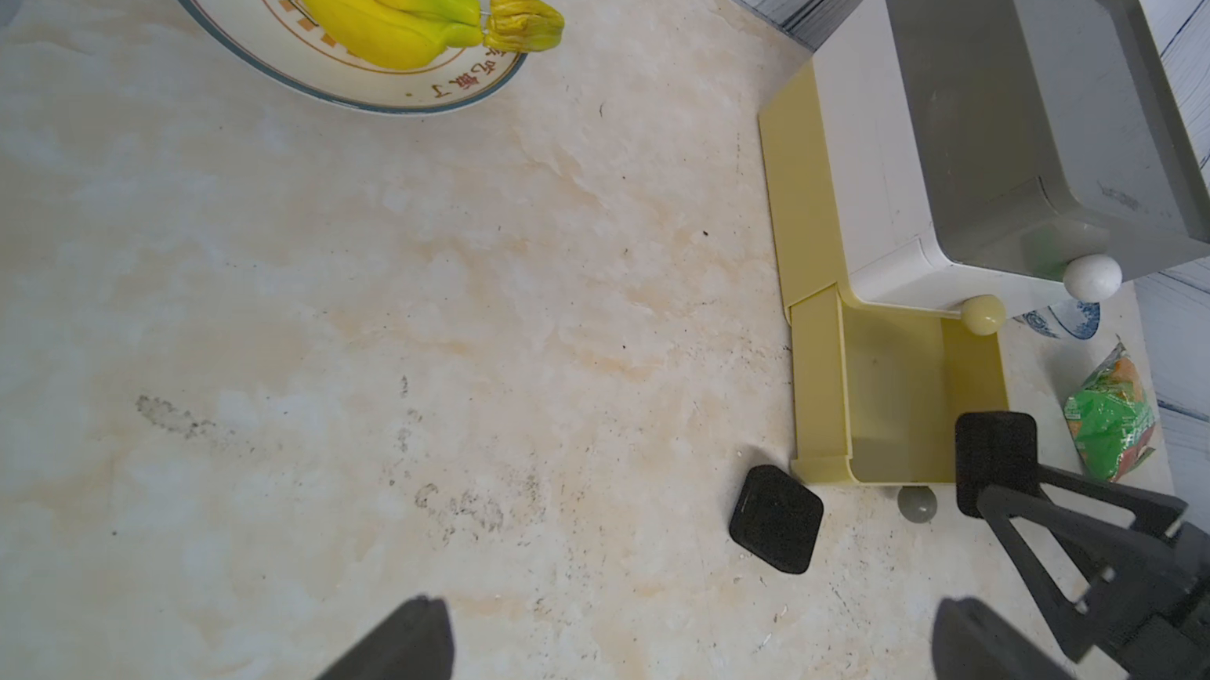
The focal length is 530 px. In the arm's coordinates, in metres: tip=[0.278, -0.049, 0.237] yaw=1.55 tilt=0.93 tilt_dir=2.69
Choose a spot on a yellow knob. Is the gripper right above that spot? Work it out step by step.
Yellow knob: pixel (984, 312)
Where the gripper would land: (468, 549)
Gap right in the picture ≈ 0.291 m
Gap up in the picture ≈ 0.135 m
Picture right, in the arm's axes = (cos(yaw), sin(yaw)) = (cos(1.55), sin(1.55)) = (0.021, 1.000)
Picture up, in the arm's axes = (-sin(yaw), cos(yaw)) = (-1.000, 0.021)
Move = gap right × picture right + gap up × picture up = 0.291 × (0.021, 1.000) + 0.135 × (-1.000, 0.021) = (-0.129, 0.294) m
New position = tip + move = (0.278, -0.049) + (-0.129, 0.294) = (0.149, 0.245) m
Distance to move = √((-0.129)² + 0.294²) = 0.321 m
Lined up (within 0.02 m)? 0.321 ≥ 0.02, so no
